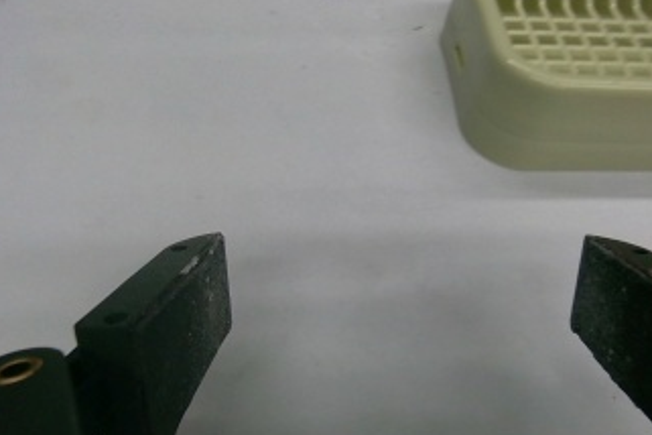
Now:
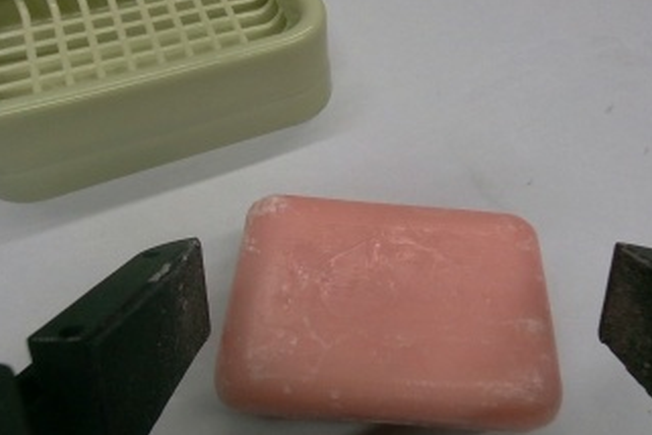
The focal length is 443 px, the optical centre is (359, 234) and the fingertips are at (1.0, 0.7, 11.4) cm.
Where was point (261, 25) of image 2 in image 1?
out of view
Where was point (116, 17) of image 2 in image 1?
[601, 25]
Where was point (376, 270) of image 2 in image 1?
out of view
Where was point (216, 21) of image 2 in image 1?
out of view
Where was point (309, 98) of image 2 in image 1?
out of view
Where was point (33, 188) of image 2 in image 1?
[534, 157]
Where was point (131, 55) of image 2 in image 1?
[625, 63]
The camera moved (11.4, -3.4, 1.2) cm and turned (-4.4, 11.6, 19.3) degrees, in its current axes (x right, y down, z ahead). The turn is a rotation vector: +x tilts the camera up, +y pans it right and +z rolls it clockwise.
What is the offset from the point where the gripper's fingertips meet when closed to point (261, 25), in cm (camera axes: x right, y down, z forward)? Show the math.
In image 1: out of view, so can't triangulate
Depth: about 16.2 cm
Right of the camera = (x - centre x) * depth / focal length = (261 - 359) * 16.2 / 443 = -3.6 cm
Down from the camera = (y - centre y) * depth / focal length = (25 - 234) * 16.2 / 443 = -7.6 cm
From the fingertips = (right, down, depth) - fingertips = (-3.6, -7.6, 16.2) - (1.0, 0.7, 11.4) = (-4.6, -8.3, 4.8) cm
Between the fingers? no
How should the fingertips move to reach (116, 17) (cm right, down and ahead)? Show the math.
In image 1: (601, 25)
Lens distortion: small
Corrected for the turn = (601, 25) rotated by (4.4, -11.6, -19.3) degrees = (421, -54)
Parallax in x = 421 - 116 = 305 px
Pixels from centre = 421 - 359 = 62 px
Depth = (focal length * move right - pixels from centre * move ahead) / parallax = (443 * 11.4 - 62 * 1.2) / 305 = (5050.2 - 74.4) / 305 = 4975.8 / 305 = 16.3 cm
Right of the camera: about -9.1 cm
Down from the camera: about -8.1 cm
From the fingertips = (right, down, depth) - fingertips = (-9.1, -8.1, 16.3) - (1.0, 0.7, 11.4) = (-10.1, -8.8, 4.9) cm
Between the fingers? no
